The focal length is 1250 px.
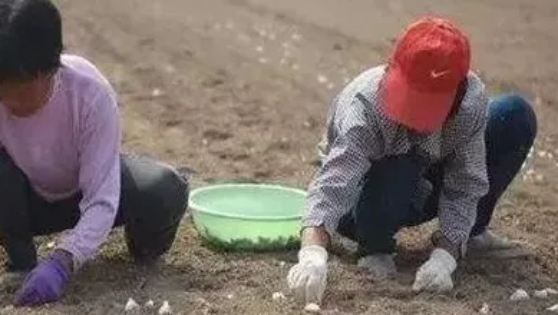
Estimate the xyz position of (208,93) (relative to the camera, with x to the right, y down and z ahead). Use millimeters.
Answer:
(-369, -335, 6559)

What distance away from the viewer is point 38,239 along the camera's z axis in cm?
361

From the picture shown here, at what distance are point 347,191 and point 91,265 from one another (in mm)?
745

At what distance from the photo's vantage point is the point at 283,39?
908 cm

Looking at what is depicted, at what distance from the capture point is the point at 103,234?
2.93m

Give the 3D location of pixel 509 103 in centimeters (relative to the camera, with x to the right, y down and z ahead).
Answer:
(61, -14, 334)

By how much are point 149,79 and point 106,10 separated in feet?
11.1

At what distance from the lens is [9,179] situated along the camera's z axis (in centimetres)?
301

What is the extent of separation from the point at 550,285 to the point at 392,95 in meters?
0.75

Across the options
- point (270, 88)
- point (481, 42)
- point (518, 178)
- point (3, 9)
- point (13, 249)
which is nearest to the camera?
point (3, 9)

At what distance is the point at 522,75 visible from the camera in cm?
754

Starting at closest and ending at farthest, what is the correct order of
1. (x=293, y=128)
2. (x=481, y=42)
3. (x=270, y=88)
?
(x=293, y=128) < (x=270, y=88) < (x=481, y=42)

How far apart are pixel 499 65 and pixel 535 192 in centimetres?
361

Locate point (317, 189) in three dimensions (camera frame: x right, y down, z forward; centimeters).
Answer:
(9, 8, 304)

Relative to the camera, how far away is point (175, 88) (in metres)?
6.75

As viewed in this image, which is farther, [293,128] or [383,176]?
[293,128]

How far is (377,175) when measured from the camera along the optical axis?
3172 millimetres

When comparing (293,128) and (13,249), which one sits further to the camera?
(293,128)

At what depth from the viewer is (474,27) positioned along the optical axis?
32.3ft

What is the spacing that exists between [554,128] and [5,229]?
11.3ft

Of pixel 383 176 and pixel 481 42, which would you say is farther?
pixel 481 42

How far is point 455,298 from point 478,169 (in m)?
0.33

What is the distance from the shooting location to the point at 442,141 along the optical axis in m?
3.13
